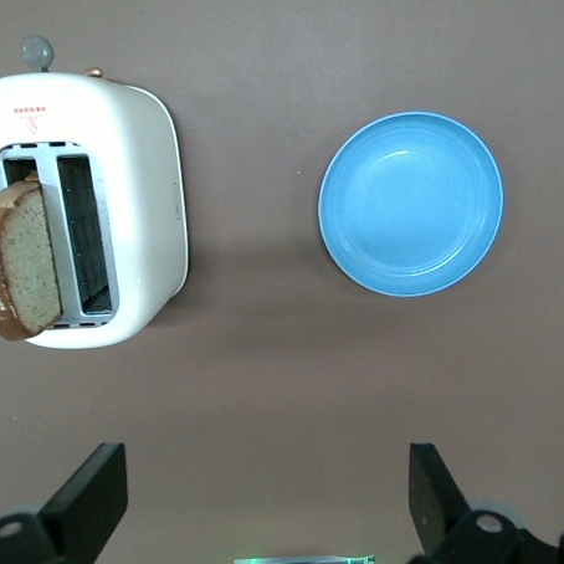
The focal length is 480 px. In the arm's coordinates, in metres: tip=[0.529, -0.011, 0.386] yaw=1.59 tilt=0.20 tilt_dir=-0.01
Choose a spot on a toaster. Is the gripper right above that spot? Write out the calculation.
Toaster: at (95, 136)
Spot straight below the gripper: (291, 227)
Offset right in the picture ≈ -0.143 m
Offset up in the picture ≈ 0.105 m
Picture right, in the arm's axes = (cos(yaw), sin(yaw)) = (cos(1.59), sin(1.59)) = (-0.019, 1.000)
Picture up, in the arm's axes = (-sin(yaw), cos(yaw)) = (-1.000, -0.019)
Move = offset right * picture right + offset up * picture up = -0.143 * (-0.019, 1.000) + 0.105 * (-1.000, -0.019) = (-0.102, -0.145) m
New position = tip + move = (0.529, -0.011) + (-0.102, -0.145) = (0.427, -0.156) m
Distance to move = sqrt((-0.102)^2 + (-0.145)^2) = 0.177 m
Lined up (within 0.02 m)? 0.177 >= 0.02, so no
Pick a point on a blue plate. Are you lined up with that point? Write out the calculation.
Blue plate: at (410, 206)
Spot straight below the gripper: (291, 227)
Offset right in the picture ≈ 0.131 m
Offset up in the picture ≈ 0.020 m
Picture right, in the arm's axes = (cos(yaw), sin(yaw)) = (cos(1.59), sin(1.59)) = (-0.019, 1.000)
Picture up, in the arm's axes = (-sin(yaw), cos(yaw)) = (-1.000, -0.019)
Move = offset right * picture right + offset up * picture up = 0.131 * (-0.019, 1.000) + 0.020 * (-1.000, -0.019) = (-0.022, 0.131) m
New position = tip + move = (0.529, -0.011) + (-0.022, 0.131) = (0.507, 0.120) m
Distance to move = sqrt((-0.022)^2 + 0.131^2) = 0.133 m
Lined up (within 0.02 m)? 0.133 >= 0.02, so no
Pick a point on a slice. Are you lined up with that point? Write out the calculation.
Slice: at (10, 247)
Spot straight below the gripper: (291, 227)
Offset right in the picture ≈ -0.186 m
Offset up in the picture ≈ 0.034 m (measured in the arm's xy plane; from this camera angle, the point appears below the landing spot)
Picture right, in the arm's axes = (cos(yaw), sin(yaw)) = (cos(1.59), sin(1.59)) = (-0.019, 1.000)
Picture up, in the arm's axes = (-sin(yaw), cos(yaw)) = (-1.000, -0.019)
Move = offset right * picture right + offset up * picture up = -0.186 * (-0.019, 1.000) + 0.034 * (-1.000, -0.019) = (-0.030, -0.187) m
New position = tip + move = (0.529, -0.011) + (-0.030, -0.187) = (0.499, -0.198) m
Distance to move = sqrt((-0.030)^2 + (-0.187)^2) = 0.189 m
Lined up (within 0.02 m)? 0.189 >= 0.02, so no
